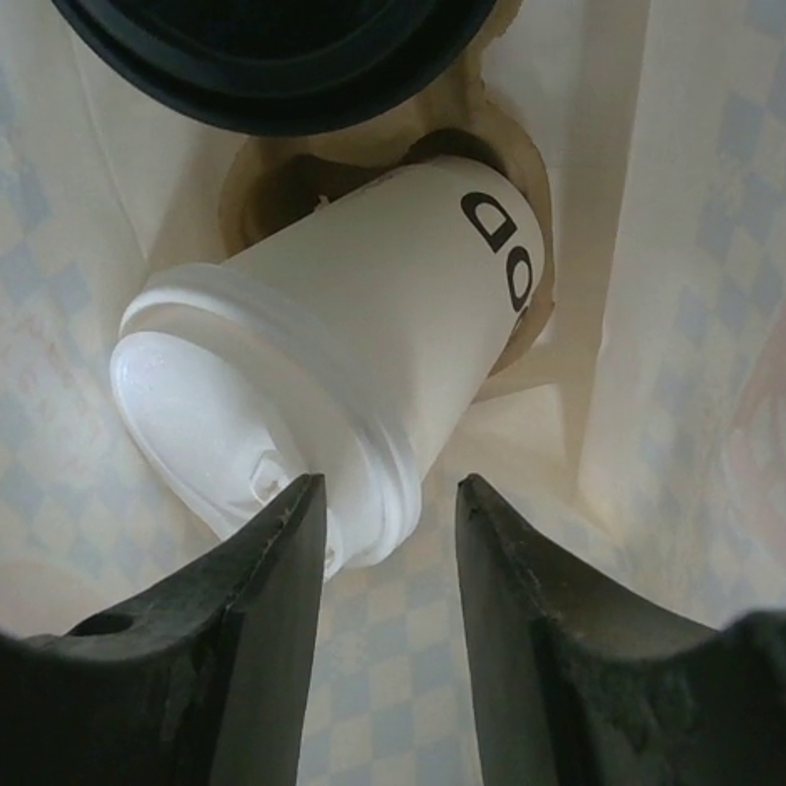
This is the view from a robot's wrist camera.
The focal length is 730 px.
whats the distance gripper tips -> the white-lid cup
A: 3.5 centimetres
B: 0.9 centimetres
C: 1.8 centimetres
A: 3.5 centimetres
